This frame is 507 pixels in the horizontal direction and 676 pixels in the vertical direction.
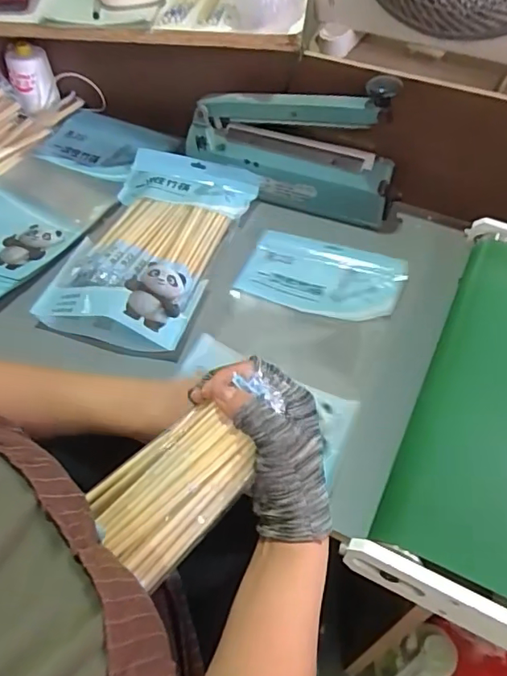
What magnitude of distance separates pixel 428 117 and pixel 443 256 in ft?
0.62

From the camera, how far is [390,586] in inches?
15.88

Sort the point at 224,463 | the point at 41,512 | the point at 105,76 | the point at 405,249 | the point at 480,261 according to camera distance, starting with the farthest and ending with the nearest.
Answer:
the point at 105,76, the point at 405,249, the point at 480,261, the point at 224,463, the point at 41,512

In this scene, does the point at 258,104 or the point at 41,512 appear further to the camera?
the point at 258,104

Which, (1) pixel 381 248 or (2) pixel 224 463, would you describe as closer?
(2) pixel 224 463

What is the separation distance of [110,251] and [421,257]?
39.1cm

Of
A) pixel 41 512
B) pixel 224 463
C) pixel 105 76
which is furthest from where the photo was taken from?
pixel 105 76

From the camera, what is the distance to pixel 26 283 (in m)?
0.66

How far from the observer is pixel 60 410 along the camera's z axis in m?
0.48

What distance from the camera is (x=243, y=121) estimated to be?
2.436 feet

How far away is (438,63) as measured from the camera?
0.73 metres

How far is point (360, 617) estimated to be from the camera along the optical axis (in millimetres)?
904

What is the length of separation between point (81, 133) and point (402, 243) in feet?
1.77

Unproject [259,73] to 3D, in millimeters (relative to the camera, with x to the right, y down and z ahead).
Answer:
(8, -362, 717)

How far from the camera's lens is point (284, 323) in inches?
25.04

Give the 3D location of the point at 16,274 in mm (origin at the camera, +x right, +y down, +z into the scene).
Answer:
(-304, -81, 671)

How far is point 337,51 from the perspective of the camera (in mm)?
762

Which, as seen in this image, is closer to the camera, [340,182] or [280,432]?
[280,432]

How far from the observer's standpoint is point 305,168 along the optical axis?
2.403 ft

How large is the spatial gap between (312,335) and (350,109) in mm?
299

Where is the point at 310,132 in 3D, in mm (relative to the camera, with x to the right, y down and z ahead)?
(82, -297, 756)

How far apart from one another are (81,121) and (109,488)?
681 millimetres

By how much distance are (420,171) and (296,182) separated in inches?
6.82
